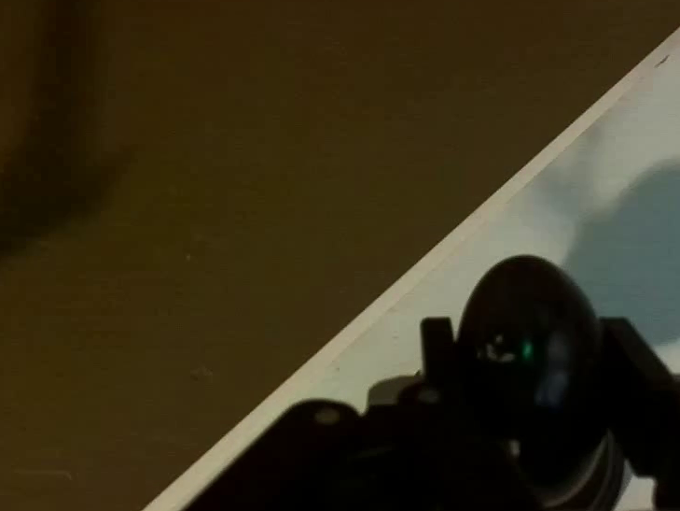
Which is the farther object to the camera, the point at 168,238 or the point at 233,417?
the point at 168,238

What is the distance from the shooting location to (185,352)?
38.1 centimetres

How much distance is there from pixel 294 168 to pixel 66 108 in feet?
0.65

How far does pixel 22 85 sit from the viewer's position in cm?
56.5

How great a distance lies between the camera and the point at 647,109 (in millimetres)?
418

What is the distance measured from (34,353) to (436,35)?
35.4 centimetres

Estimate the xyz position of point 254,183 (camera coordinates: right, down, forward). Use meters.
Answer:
(-0.055, -0.047, 0.456)

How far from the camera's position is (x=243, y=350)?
0.38 m

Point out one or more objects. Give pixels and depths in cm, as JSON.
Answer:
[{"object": "dark round knob", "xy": [524, 306], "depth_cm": 14.5}]

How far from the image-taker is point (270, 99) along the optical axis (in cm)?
50.8

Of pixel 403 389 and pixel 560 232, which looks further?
pixel 560 232

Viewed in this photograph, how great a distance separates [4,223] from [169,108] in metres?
0.14

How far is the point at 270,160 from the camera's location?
18.40 inches

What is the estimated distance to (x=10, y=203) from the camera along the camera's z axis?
480 millimetres

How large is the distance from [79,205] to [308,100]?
0.560 ft

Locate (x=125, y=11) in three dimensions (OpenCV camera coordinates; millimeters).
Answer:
(-180, -205, 607)

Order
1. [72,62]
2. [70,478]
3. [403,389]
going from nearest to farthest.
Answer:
[403,389], [70,478], [72,62]

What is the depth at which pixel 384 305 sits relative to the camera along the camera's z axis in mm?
369
